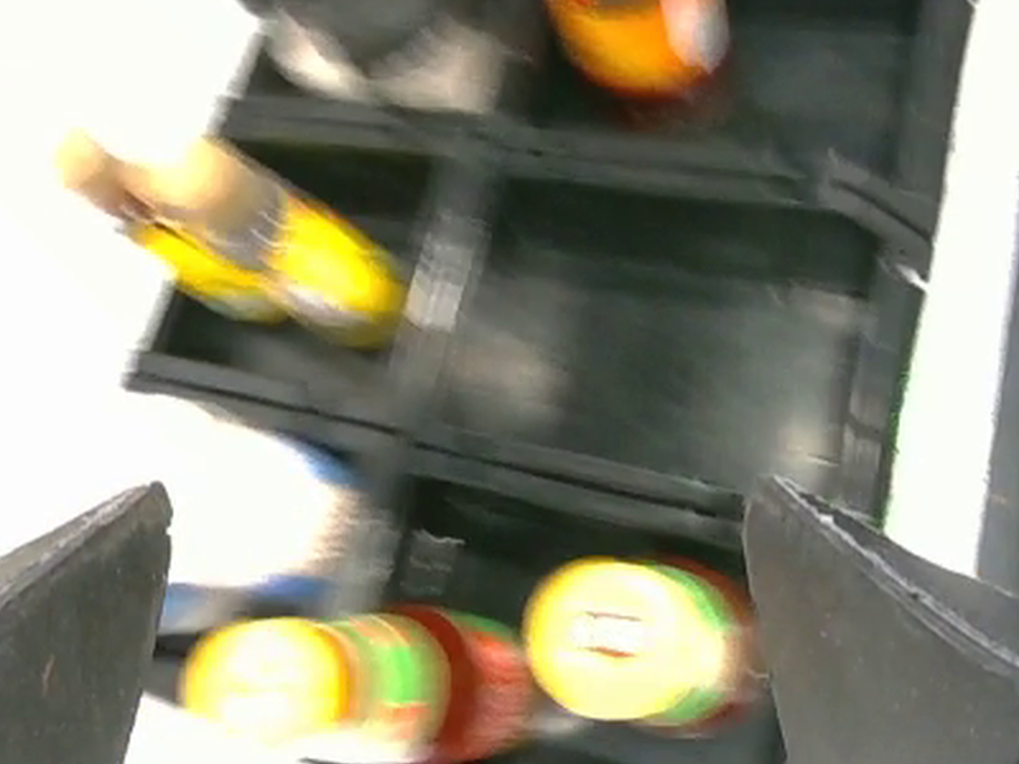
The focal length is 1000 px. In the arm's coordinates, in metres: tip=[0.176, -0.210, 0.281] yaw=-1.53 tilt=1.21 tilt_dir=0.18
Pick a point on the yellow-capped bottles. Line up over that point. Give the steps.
Yellow-capped bottles: at (630, 640)
Spot straight below the gripper: (588, 566)
Offset right in the image ≈ 0.009 m
Offset up in the image ≈ -0.016 m
Image right, in the arm's axes = (cos(yaw), sin(yaw)) = (cos(-1.53), sin(-1.53)) = (0.041, -0.999)
Image up, in the arm's axes = (-sin(yaw), cos(yaw)) = (0.999, 0.041)
Move = offset right × image right + offset up × image up = 0.009 × (0.041, -0.999) + (-0.016) × (0.999, 0.041) = (-0.016, -0.010) m
New position = tip + move = (0.176, -0.210) + (-0.016, -0.010) = (0.160, -0.220) m
Length of the move = √((-0.016)² + (-0.010)²) = 0.019 m
Lined up to begin with (within 0.02 m)? 0.019 < 0.02, so yes
